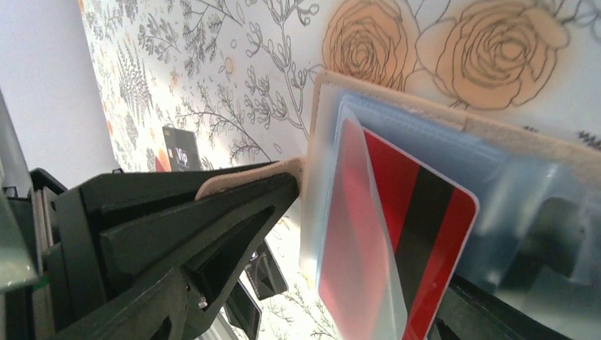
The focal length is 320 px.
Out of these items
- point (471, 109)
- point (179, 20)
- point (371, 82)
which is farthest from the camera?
point (179, 20)

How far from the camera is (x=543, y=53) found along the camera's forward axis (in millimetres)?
69

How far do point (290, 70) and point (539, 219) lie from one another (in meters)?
0.104

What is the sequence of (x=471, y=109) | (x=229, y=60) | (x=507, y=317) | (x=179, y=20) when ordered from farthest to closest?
(x=179, y=20) → (x=229, y=60) → (x=471, y=109) → (x=507, y=317)

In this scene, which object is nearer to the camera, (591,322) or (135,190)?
(591,322)

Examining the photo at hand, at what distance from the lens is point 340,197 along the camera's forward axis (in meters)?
0.120

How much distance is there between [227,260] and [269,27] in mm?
107

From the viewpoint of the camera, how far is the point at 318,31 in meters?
0.118

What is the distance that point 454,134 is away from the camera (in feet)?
0.283

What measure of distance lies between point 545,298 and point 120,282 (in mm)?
115

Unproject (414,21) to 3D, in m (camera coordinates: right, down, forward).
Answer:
(0.032, -0.042, 0.089)

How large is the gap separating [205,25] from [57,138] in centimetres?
56.7

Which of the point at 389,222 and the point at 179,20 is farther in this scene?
the point at 179,20

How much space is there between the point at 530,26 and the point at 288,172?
99mm

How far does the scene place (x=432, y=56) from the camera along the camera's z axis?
0.288 ft

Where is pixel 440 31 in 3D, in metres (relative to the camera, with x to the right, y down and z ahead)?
(0.037, -0.037, 0.084)

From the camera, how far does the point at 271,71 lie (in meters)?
0.148

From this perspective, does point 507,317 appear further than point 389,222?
No

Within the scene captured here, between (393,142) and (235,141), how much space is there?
0.119 m

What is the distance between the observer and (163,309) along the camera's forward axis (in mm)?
82

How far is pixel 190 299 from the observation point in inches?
4.92

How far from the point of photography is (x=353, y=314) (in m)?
0.124

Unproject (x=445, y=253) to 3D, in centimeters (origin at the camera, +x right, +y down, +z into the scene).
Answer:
(3.7, 2.1, 8.0)
